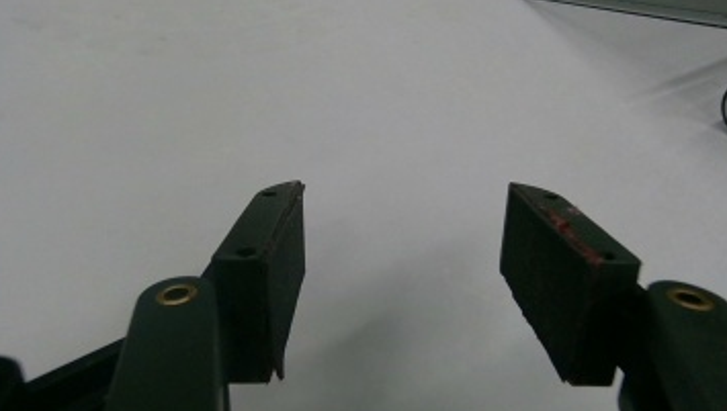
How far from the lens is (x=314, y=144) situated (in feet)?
0.573

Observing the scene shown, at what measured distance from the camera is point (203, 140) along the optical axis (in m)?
0.172

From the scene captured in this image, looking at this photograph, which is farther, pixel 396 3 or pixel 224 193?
pixel 396 3

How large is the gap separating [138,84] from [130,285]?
99 millimetres

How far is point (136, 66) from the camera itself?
0.198 m

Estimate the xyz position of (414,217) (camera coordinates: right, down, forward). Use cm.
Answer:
(1.8, 0.4, 15.5)

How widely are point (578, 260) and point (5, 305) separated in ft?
0.491

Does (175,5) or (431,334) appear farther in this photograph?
(175,5)

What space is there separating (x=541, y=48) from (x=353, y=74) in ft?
0.334

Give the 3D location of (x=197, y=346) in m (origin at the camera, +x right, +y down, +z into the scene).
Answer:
(-0.021, 0.018, 0.057)

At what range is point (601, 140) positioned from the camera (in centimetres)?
18.5

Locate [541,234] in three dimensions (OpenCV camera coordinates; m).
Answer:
(0.035, 0.006, 0.087)

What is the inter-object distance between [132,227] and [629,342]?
14.1cm

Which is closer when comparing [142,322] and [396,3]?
[142,322]

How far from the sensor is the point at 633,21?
250 millimetres

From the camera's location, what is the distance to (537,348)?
129 mm

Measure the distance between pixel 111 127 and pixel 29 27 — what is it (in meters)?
0.094

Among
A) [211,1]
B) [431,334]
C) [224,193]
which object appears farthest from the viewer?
[211,1]

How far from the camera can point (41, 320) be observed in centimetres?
12.5

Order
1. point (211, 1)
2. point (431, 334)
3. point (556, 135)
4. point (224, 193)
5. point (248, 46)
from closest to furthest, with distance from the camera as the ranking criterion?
point (431, 334) → point (224, 193) → point (556, 135) → point (248, 46) → point (211, 1)

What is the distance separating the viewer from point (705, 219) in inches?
6.37

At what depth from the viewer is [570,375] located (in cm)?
7.7

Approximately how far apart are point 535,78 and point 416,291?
13.0 cm
